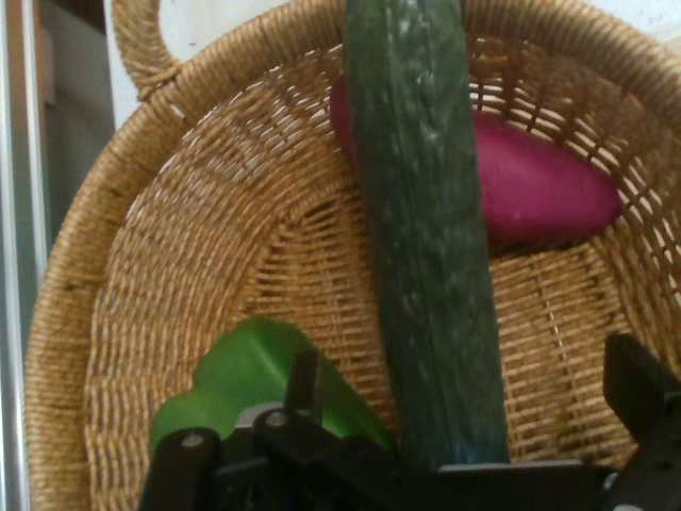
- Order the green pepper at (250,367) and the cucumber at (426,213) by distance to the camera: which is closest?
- the cucumber
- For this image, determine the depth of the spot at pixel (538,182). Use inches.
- 8.9 inches
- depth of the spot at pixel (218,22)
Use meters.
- 0.344 meters
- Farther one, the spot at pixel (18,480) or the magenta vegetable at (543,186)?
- the spot at pixel (18,480)
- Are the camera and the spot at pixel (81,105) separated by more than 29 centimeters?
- yes
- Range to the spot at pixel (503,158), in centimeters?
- 22.7 centimeters
